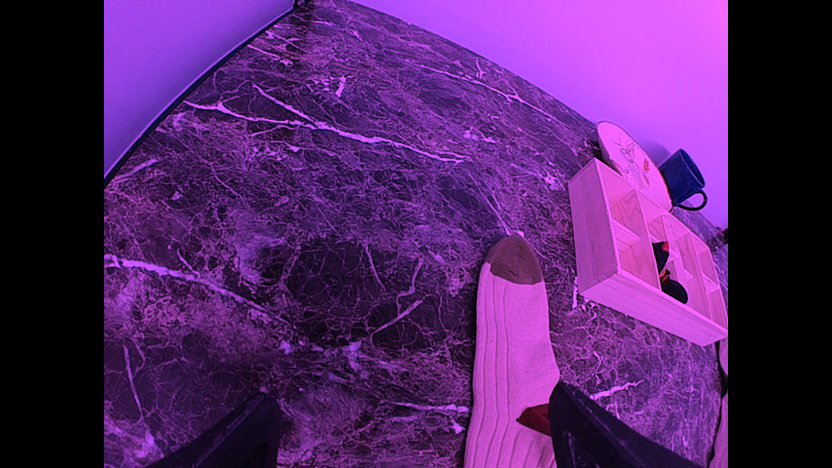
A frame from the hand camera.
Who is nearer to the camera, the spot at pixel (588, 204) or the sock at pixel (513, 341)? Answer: sock at pixel (513, 341)
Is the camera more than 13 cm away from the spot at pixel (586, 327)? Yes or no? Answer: Yes
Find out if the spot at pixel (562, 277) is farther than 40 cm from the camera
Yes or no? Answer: No
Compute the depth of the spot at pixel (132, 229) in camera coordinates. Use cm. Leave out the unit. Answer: 18.2
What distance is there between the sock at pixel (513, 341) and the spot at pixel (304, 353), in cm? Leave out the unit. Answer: 15.4
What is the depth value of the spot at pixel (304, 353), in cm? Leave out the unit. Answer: 19.2
